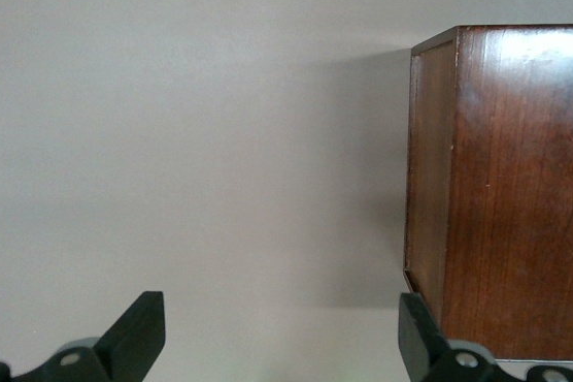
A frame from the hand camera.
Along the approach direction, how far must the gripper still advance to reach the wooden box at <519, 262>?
9.1 in along the approach axis.
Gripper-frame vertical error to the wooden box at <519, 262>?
You'd move 2.3 in down.
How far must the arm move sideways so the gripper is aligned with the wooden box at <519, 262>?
Around 8.9 in right.
